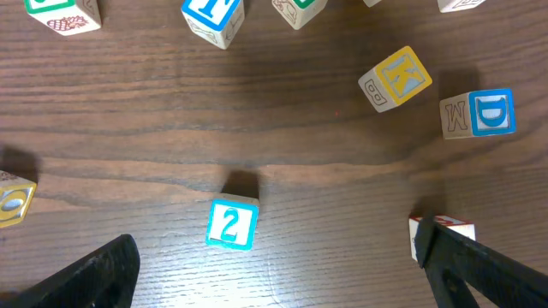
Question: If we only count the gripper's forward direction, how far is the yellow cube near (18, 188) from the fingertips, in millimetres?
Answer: 84 millimetres

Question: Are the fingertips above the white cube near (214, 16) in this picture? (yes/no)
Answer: No

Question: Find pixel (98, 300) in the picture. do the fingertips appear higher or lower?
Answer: Higher

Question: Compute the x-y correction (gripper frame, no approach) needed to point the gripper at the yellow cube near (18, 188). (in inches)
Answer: Left by 6.6 inches, then down by 1.1 inches

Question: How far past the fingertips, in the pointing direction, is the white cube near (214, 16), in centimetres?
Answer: 12.2 centimetres

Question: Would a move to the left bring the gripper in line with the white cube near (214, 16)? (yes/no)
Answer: Yes

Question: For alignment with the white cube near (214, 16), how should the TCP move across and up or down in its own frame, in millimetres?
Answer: Left by 36 millimetres, then up by 77 millimetres

